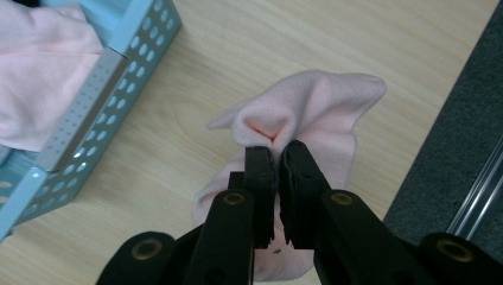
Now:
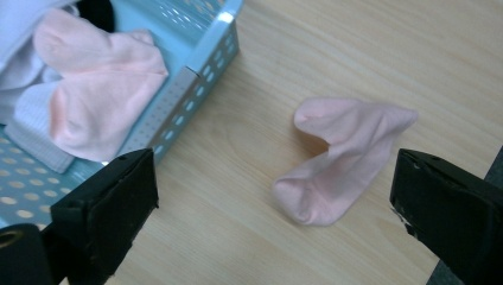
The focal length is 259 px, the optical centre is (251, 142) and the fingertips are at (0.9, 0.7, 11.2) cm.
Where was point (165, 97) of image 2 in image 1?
[89, 82]
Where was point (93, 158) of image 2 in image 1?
[31, 148]
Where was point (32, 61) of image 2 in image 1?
out of view
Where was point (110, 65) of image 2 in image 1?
[36, 45]
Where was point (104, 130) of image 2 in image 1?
[39, 117]
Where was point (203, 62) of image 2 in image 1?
[129, 40]
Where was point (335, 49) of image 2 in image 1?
[281, 21]
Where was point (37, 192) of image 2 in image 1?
out of view
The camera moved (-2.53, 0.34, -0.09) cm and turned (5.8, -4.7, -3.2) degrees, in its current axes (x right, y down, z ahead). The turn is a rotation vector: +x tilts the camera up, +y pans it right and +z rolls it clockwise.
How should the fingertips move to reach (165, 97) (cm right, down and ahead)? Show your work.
Match in image 1: (89, 82)
Lens distortion: small
With the camera's turn undone = (89, 82) rotated by (-5.8, 4.7, 3.2) degrees = (122, 103)
Shift in x = 122 − 165 = -43 px
Pixels from centre = 122 − 251 = -129 px
Depth = (focal length × move right − pixels from centre × move ahead) / shift = (259 × (-2.53) − (-129) × (-0.09)) / (-43) = (-655.27 − 11.61) / (-43) = -666.88 / (-43) = 15.5 cm
Right of the camera = (x − centre x) × depth / focal length = (165 − 251) × 15.5 / 259 = -5.1 cm
Down from the camera = (y − centre y) × depth / focal length = (97 − 142) × 15.5 / 259 = -2.7 cm
From the fingertips = (right, down, depth) − fingertips = (-5.1, -2.7, 15.5) − (0.9, 0.7, 11.2) = (-6.0, -3.4, 4.3) cm
Between the fingers? no
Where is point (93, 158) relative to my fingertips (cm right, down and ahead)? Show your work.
Match in image 1: (31, 148)
Lens distortion: small
With the camera's turn undone = (31, 148) rotated by (-5.8, 4.7, 3.2) degrees = (64, 162)
Shift in x = 64 − 93 = -29 px
Pixels from centre = 64 − 251 = -187 px
Depth = (focal length × move right − pixels from centre × move ahead) / shift = (259 × (-2.53) − (-187) × (-0.09)) / (-29) = (-655.27 − 16.83) / (-29) = -672.1 / (-29) = 23.2 cm
Right of the camera ≈ -14.3 cm
Down from the camera ≈ 1.5 cm
From the fingertips = (right, down, depth) − fingertips = (-14.3, 1.5, 23.2) − (0.9, 0.7, 11.2) = (-15.2, 0.8, 12.0) cm
Between the fingers? no
